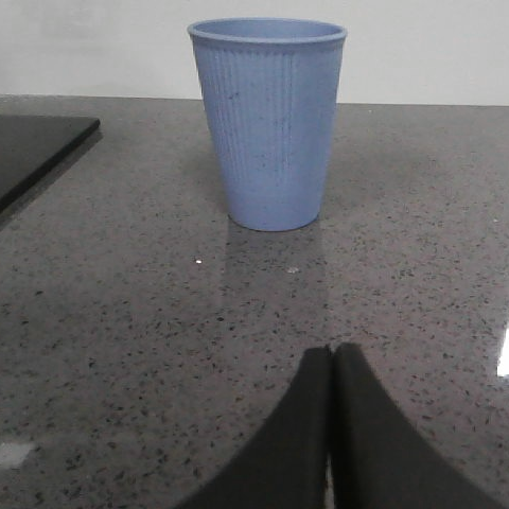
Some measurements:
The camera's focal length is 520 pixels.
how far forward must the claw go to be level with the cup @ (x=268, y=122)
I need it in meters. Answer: Approx. 0.169 meters.
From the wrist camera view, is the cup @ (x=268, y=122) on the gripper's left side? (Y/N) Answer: Y.
